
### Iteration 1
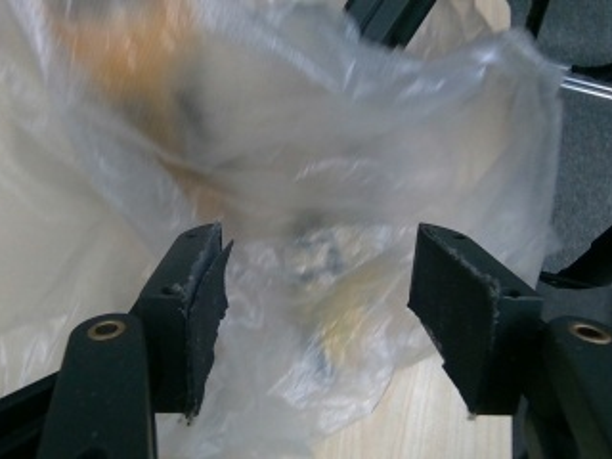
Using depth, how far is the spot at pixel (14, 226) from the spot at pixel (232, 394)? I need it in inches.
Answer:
6.3 inches.
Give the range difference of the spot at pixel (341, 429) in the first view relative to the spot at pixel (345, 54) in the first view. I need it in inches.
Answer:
2.1 inches.
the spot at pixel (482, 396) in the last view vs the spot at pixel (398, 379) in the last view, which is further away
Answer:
The spot at pixel (398, 379) in the last view.

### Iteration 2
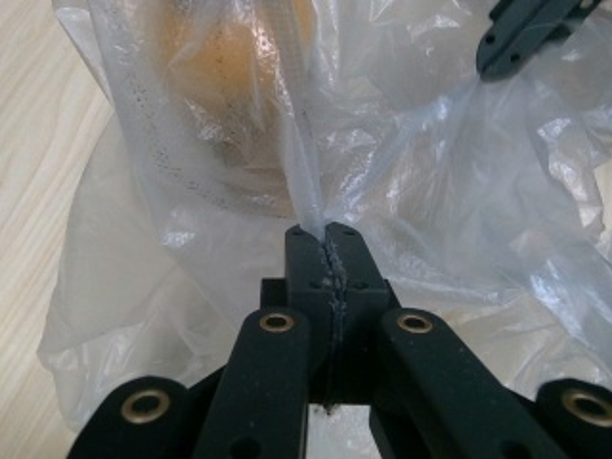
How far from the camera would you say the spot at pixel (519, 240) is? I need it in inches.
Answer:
9.4 inches.
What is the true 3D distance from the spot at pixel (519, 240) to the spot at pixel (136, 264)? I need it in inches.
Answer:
8.6 inches.
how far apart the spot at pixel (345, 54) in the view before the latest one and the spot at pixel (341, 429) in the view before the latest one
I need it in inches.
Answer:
7.0 inches.
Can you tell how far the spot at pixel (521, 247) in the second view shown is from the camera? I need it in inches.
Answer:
9.3 inches.

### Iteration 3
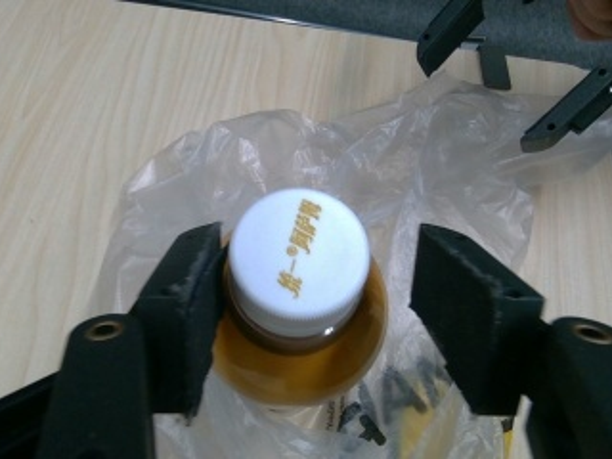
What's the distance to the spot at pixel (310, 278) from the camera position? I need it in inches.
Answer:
2.8 inches.
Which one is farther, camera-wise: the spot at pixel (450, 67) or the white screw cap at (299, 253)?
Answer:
The spot at pixel (450, 67).
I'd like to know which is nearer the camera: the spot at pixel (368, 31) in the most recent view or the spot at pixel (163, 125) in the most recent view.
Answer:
The spot at pixel (163, 125) in the most recent view.
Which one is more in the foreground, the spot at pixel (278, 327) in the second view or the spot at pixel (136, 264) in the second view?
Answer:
The spot at pixel (278, 327) in the second view.
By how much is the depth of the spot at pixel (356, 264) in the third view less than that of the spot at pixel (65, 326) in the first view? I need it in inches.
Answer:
5.6 inches.
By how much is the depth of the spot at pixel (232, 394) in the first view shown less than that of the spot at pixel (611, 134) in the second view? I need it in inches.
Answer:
2.3 inches.
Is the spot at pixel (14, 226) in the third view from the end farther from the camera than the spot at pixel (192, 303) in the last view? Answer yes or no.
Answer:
Yes.
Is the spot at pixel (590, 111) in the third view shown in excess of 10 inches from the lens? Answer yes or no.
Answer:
No.
